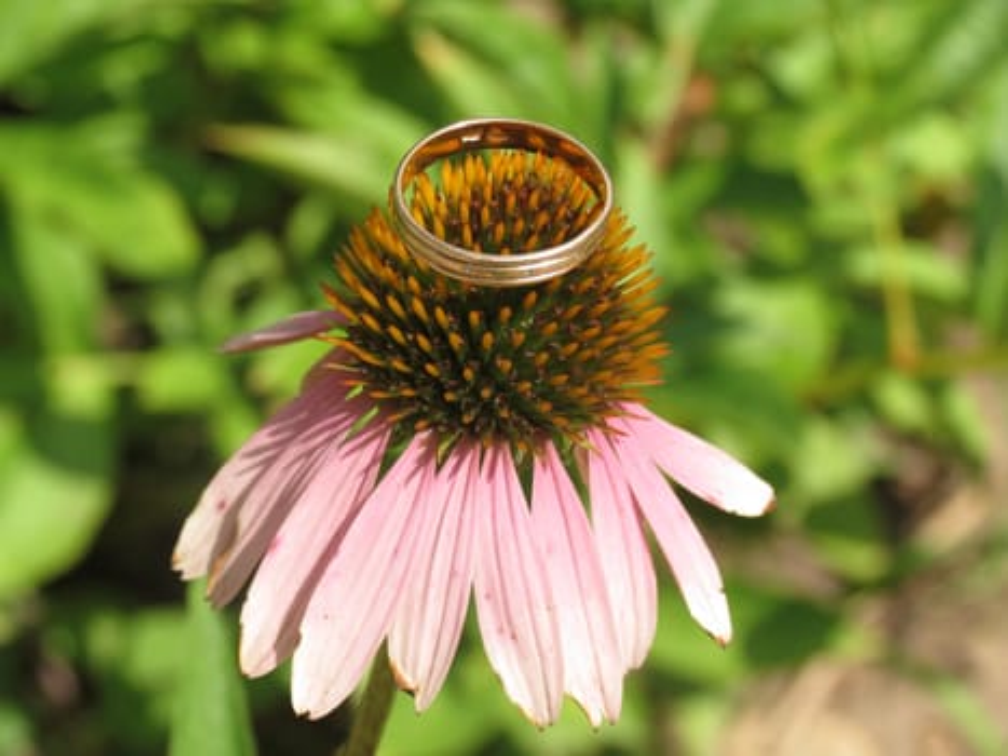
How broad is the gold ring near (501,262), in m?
Roughly 0.021 meters
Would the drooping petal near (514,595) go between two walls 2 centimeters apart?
Yes
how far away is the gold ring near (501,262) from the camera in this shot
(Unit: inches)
Roughly 6.5 inches
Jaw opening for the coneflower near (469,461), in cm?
Roughly 5.8 centimeters
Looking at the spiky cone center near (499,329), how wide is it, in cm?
Roughly 3.4 centimeters
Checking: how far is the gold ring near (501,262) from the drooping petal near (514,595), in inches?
Roughly 1.2 inches
